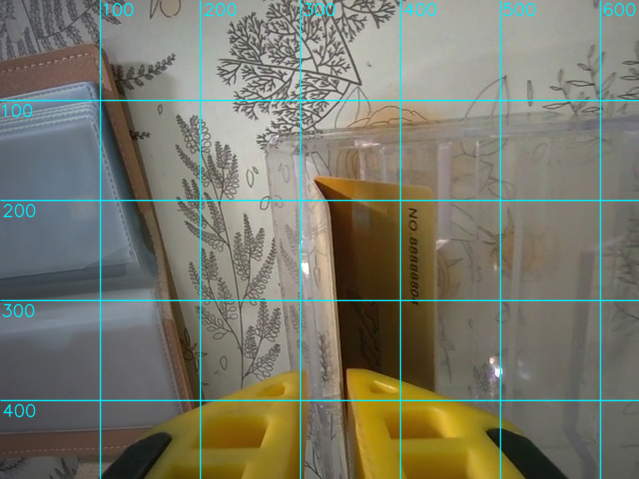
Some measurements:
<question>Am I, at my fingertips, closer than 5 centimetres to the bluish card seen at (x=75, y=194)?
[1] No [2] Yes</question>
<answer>[1] No</answer>
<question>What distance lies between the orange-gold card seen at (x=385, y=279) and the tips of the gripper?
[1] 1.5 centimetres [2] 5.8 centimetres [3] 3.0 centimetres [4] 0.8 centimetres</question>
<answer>[3] 3.0 centimetres</answer>
